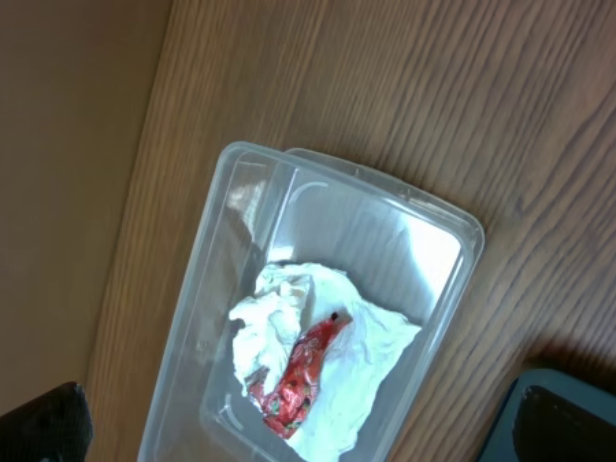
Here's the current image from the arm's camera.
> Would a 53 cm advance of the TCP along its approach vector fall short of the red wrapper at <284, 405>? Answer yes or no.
No.
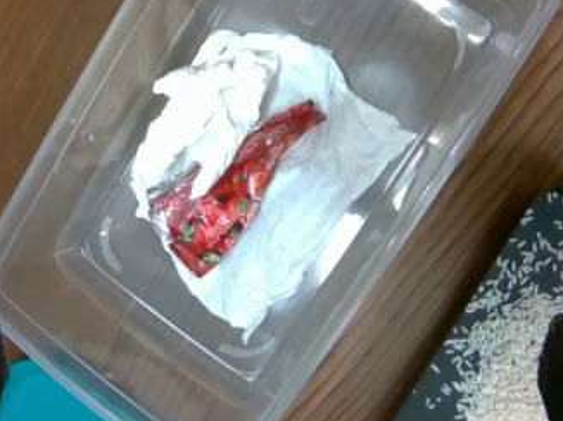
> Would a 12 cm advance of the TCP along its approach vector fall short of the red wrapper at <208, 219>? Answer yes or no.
Yes.
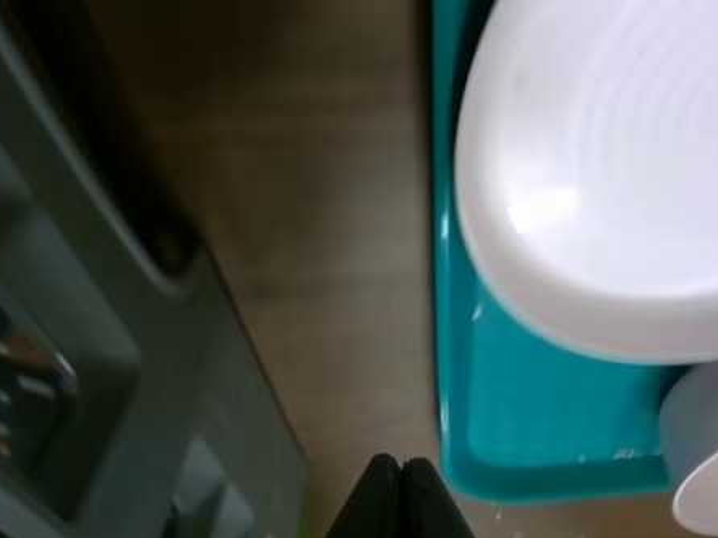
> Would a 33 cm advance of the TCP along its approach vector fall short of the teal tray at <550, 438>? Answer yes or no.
No.
